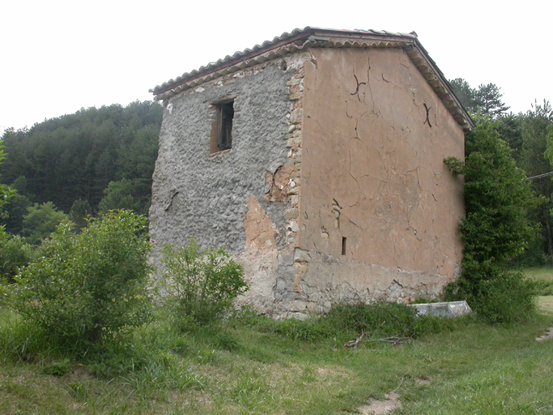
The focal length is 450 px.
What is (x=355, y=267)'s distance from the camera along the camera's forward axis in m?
8.42

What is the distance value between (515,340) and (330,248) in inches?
145

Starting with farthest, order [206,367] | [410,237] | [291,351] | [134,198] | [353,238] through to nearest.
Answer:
[134,198] > [410,237] > [353,238] > [291,351] > [206,367]

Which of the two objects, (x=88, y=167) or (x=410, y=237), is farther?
(x=88, y=167)

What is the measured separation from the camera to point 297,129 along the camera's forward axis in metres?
7.85

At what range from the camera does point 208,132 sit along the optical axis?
9430mm

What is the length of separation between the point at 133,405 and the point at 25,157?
44.1 metres

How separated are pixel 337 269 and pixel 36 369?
5.32 m

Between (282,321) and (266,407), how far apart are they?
313 centimetres

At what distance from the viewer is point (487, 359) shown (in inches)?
258

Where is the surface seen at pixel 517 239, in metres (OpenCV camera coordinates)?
(6.33, 0.84, 11.88)

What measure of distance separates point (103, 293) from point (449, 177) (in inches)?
417

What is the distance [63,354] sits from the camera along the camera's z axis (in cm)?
386

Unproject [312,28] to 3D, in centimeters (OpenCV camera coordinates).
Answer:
(64, -315, 798)

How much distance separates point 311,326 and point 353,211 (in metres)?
2.57

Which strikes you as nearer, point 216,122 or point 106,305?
point 106,305

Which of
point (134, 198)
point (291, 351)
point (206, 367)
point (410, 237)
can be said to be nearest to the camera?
point (206, 367)

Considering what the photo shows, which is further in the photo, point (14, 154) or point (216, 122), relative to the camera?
point (14, 154)

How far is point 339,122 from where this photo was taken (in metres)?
8.62

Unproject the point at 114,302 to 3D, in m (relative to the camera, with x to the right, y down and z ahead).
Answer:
(-1.46, 0.86, 4.09)

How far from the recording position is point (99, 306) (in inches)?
158

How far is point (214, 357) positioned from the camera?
4.98 metres

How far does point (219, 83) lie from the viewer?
9453 mm
